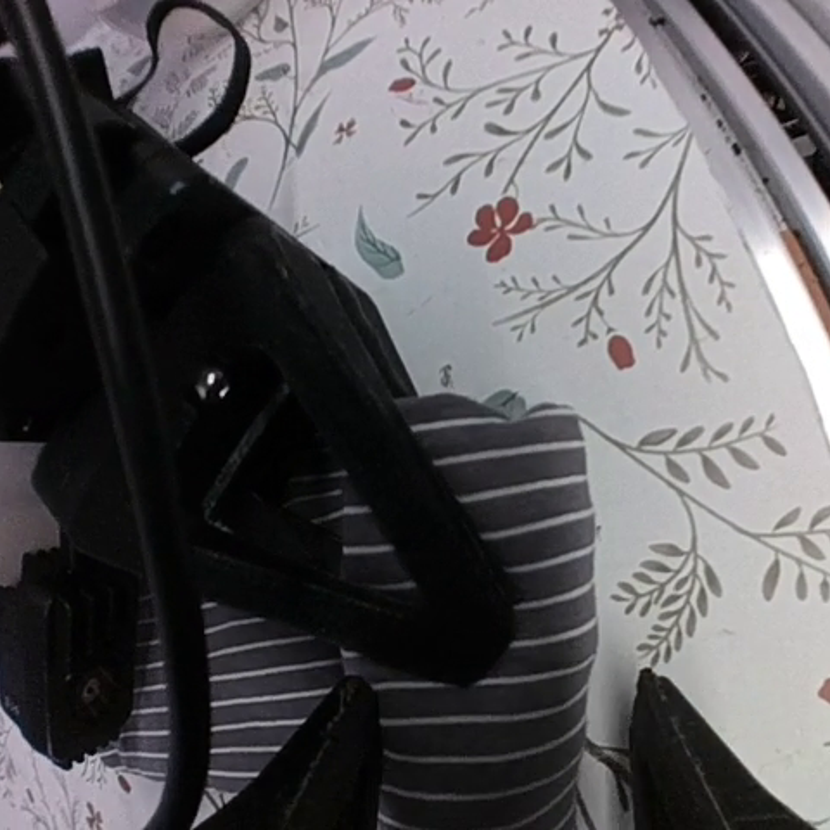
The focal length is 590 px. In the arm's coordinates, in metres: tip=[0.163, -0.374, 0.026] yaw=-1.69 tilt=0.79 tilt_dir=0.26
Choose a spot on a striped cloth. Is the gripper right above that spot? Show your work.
Striped cloth: pixel (483, 756)
Going straight down, the gripper lands at: (505, 704)
Gap right in the picture ≈ -0.002 m
Gap up in the picture ≈ -0.008 m
Picture right, in the arm's axes = (cos(yaw), sin(yaw)) = (cos(-1.69), sin(-1.69)) = (-0.119, -0.993)
Picture up, in the arm's axes = (-sin(yaw), cos(yaw)) = (0.993, -0.119)
Move = gap right × picture right + gap up × picture up = -0.002 × (-0.119, -0.993) + (-0.008) × (0.993, -0.119) = (-0.008, 0.003) m
New position = tip + move = (0.163, -0.374) + (-0.008, 0.003) = (0.155, -0.371) m
Length of the move = √((-0.008)² + 0.003²) = 0.009 m
Lined up (within 0.02 m)? 0.009 < 0.02, so yes
